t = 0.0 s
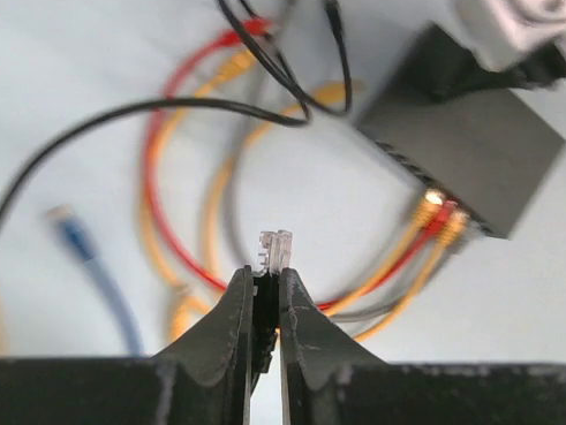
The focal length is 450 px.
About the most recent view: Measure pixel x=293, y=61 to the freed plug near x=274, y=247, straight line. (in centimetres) ~24.2 centimeters
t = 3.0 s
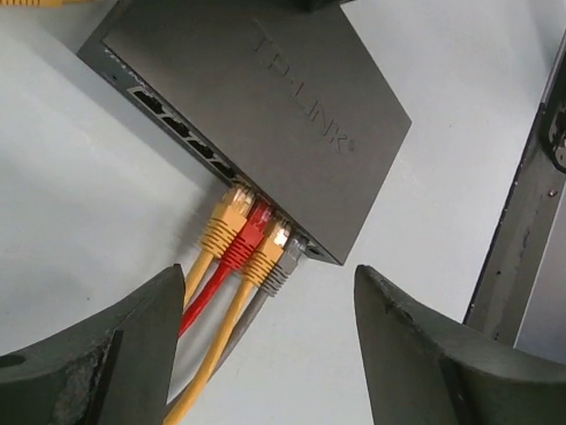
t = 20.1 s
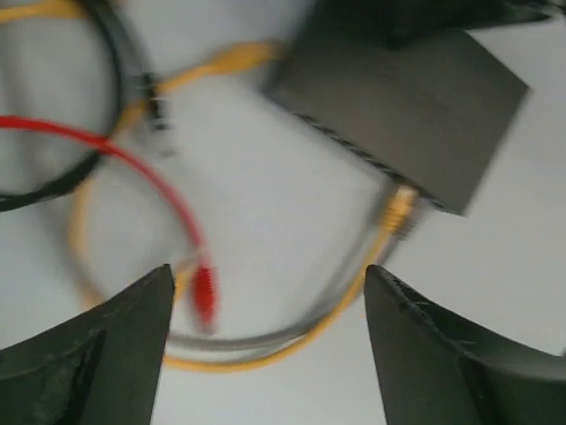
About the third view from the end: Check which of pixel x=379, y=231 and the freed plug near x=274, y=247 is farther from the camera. pixel x=379, y=231
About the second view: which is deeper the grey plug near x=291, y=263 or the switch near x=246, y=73 the grey plug
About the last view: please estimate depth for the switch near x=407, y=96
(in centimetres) ~28.1 centimeters
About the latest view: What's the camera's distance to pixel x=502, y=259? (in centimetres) ~35.6 centimeters
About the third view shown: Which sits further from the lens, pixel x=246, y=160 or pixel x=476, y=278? pixel x=476, y=278
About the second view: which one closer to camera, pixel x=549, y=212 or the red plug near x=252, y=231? the red plug near x=252, y=231
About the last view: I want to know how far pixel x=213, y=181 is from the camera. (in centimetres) ~27.2 centimeters
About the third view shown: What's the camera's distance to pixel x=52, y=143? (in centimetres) ~24.0 centimeters
